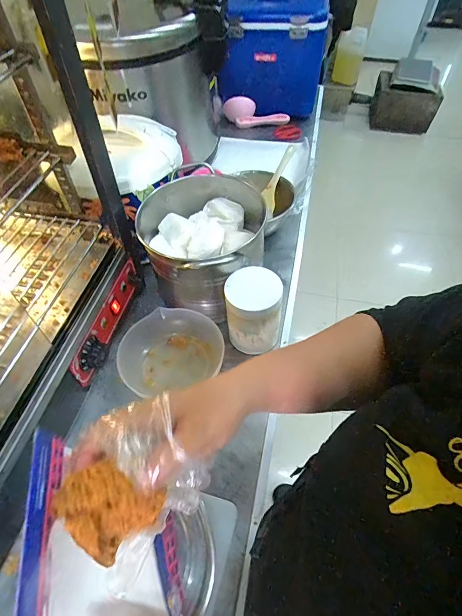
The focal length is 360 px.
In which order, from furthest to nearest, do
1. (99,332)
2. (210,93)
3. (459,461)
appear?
(210,93) → (99,332) → (459,461)

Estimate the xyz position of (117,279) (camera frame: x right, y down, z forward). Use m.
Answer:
(-0.200, -0.050, 0.629)

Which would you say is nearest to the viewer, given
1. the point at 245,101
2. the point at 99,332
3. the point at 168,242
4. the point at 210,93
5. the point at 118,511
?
the point at 118,511

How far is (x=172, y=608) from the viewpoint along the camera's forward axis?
0.30m

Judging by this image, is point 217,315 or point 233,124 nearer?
point 217,315

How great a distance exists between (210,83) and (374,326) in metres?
0.73

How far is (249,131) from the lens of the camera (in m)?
1.11

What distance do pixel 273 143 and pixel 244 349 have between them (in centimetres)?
68.4

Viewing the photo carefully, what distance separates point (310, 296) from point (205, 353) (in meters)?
1.23

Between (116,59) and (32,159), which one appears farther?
(116,59)

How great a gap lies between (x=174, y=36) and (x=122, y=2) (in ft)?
0.93

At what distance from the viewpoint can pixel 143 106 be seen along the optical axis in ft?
2.42

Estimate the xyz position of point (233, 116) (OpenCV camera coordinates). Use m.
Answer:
(0.009, -0.576, 1.072)

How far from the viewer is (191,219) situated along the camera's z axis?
69.7cm

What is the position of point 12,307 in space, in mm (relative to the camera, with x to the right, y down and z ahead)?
(-337, -1, 549)

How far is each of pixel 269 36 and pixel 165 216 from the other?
64.4cm

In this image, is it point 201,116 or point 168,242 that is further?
point 201,116

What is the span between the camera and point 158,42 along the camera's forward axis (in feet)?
2.24

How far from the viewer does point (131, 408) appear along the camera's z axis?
28.6 centimetres

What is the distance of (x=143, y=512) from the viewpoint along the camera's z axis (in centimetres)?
26.0

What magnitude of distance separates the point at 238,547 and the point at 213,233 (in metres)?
0.47

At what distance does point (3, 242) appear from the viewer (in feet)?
2.12

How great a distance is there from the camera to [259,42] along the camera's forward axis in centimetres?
94.3
